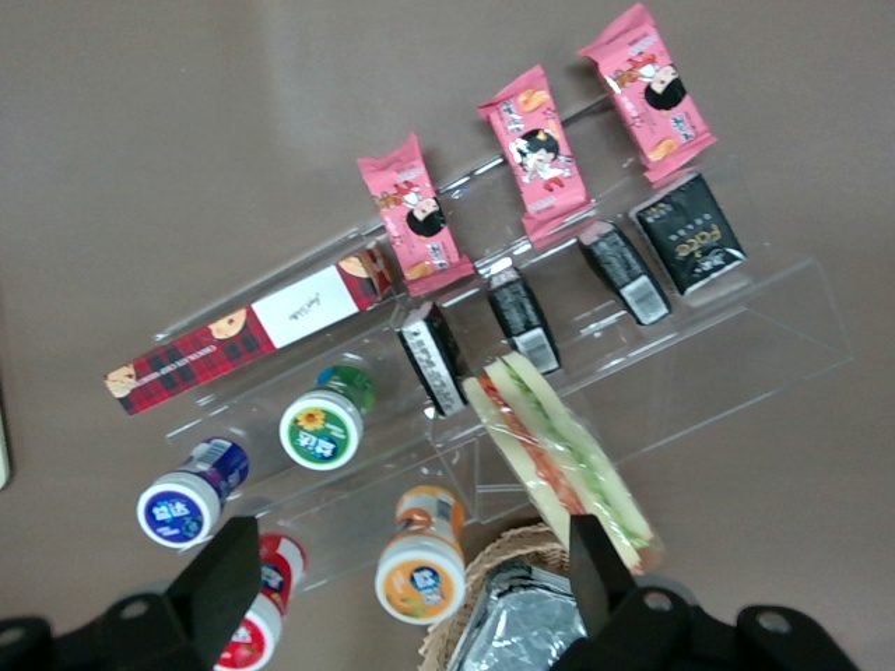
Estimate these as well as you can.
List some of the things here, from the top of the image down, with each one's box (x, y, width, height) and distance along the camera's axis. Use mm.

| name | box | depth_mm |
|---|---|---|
| pink snack packet | [578, 4, 138, 179] | 398 |
| pink snack packet | [478, 66, 115, 176] | 412 |
| clear acrylic display stand | [157, 98, 693, 492] | 504 |
| pink snack packet | [358, 133, 116, 163] | 435 |
| silver foil package | [579, 221, 92, 105] | 357 |
| red plaid cookie box | [105, 243, 287, 172] | 403 |
| silver foil package | [488, 268, 73, 107] | 371 |
| silver foil package | [399, 301, 67, 116] | 378 |
| wrapped sandwich | [463, 352, 200, 223] | 320 |
| wicker basket | [418, 523, 151, 148] | 532 |
| silver foil package | [448, 561, 138, 110] | 528 |

